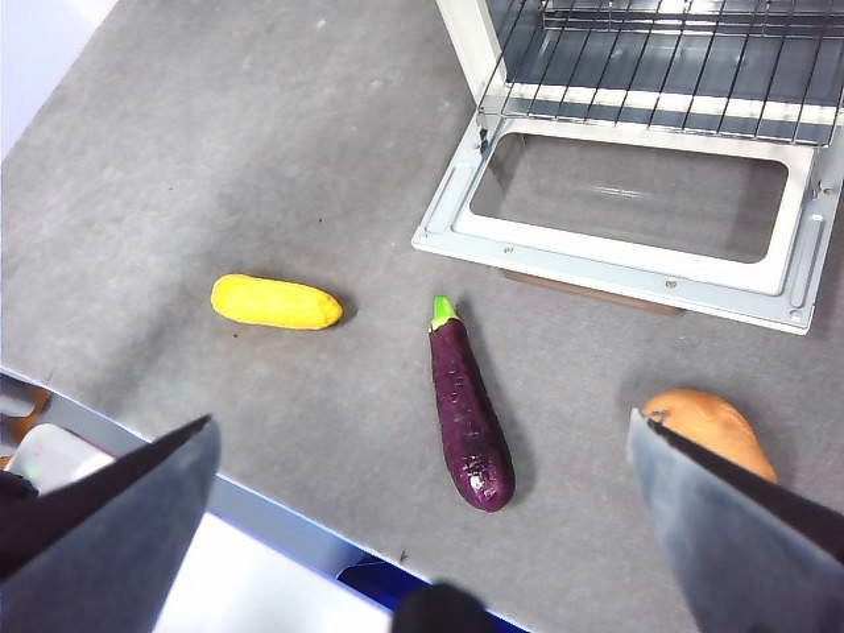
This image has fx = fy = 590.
Estimate the distance between the camera and the eggplant. (Unit: cm) Leave out the unit. 42.7
Is the eggplant right of the gripper or left of it? right
